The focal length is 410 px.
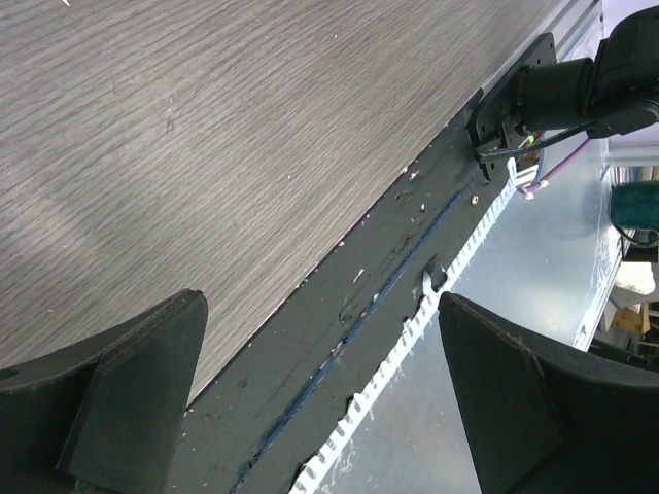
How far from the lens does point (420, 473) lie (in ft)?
1.233

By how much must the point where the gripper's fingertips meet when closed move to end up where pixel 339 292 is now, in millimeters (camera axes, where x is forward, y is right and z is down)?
(126, 9, 11)

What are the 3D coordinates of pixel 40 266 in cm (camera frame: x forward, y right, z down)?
(15.7, -11.4, 0.7)

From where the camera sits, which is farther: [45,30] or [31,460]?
[45,30]

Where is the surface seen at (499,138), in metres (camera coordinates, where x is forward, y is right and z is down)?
(0.381, 0.160, -0.105)

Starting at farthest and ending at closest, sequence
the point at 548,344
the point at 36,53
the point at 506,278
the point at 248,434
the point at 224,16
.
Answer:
the point at 506,278 → the point at 248,434 → the point at 224,16 → the point at 36,53 → the point at 548,344

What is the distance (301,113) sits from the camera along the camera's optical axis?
235mm

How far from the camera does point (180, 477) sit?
0.686ft

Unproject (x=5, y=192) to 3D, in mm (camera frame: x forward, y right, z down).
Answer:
(147, -120, -21)

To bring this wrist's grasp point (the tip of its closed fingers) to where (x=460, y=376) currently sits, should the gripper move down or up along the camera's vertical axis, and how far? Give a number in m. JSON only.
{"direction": "down", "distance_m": 0.021}

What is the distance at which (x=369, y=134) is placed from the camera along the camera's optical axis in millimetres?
277

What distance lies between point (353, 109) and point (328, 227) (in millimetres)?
79

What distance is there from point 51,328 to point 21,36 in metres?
0.111

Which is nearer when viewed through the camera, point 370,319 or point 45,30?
point 45,30

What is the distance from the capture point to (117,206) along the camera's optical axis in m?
0.174

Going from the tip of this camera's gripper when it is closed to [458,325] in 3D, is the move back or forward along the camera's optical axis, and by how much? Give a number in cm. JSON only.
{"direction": "back", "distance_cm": 2.2}

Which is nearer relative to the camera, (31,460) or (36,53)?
(31,460)

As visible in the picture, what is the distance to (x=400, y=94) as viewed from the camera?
294 mm

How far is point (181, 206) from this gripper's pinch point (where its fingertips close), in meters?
0.090

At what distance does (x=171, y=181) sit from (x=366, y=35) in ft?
0.538

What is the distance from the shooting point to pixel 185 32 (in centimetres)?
18.5

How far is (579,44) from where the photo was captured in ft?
1.763

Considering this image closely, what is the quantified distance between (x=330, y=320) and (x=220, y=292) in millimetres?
86

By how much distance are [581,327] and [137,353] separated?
0.786 metres

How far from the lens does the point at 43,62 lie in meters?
0.150

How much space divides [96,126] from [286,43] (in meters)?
0.112

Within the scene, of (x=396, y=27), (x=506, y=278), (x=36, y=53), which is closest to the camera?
(x=36, y=53)
